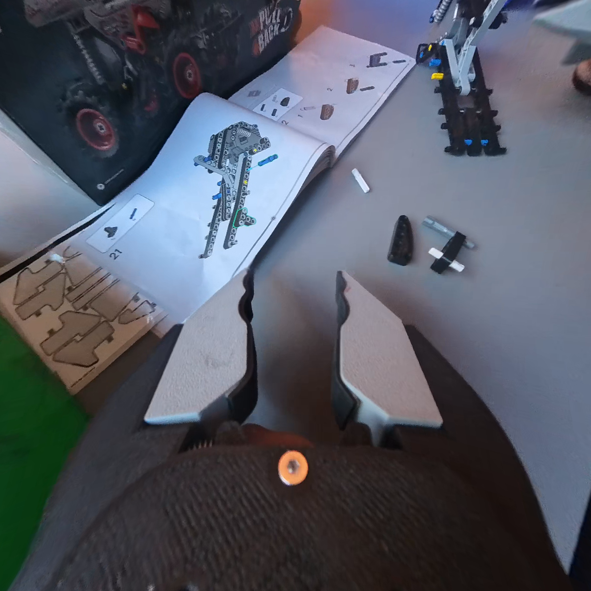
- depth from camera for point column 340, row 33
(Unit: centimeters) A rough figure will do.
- 30 centimeters
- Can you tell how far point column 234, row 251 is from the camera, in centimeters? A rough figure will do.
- 17 centimeters
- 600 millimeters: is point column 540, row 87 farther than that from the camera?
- No
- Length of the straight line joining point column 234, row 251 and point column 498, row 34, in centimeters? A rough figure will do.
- 43 centimeters
